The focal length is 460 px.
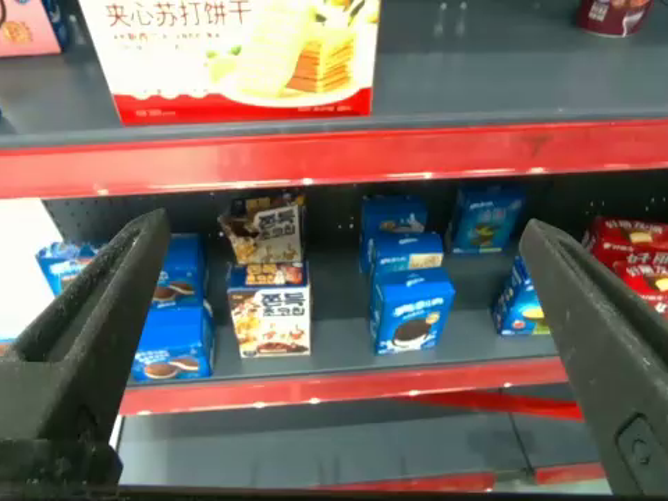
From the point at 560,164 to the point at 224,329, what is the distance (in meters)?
0.513

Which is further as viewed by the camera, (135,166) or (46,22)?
(46,22)

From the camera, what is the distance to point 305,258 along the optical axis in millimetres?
821

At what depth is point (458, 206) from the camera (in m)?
0.751

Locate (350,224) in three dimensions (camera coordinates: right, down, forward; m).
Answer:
(0.025, -0.045, 0.829)

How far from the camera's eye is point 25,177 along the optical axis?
347 millimetres

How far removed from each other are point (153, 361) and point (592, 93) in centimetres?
58.1

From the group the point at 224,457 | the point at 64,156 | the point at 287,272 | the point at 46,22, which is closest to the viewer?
the point at 64,156

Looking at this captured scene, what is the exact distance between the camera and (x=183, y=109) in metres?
0.349

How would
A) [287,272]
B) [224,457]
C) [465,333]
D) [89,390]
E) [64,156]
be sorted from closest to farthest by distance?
[89,390], [64,156], [287,272], [465,333], [224,457]

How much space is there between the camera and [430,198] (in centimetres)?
79.4

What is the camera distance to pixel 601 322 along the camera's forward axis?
3.70 inches

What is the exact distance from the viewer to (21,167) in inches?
13.51

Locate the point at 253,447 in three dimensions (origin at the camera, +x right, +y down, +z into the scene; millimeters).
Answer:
(-169, 410, 939)

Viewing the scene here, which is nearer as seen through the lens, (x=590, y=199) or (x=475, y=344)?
(x=475, y=344)

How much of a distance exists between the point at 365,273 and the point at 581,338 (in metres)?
0.678

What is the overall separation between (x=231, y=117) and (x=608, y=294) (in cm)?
31.3

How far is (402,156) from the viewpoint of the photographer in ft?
1.201

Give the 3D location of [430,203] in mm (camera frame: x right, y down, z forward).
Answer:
(163, -79, 802)

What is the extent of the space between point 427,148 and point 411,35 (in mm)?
186

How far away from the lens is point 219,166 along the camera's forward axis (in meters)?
0.355

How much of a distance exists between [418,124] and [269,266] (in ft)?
0.974
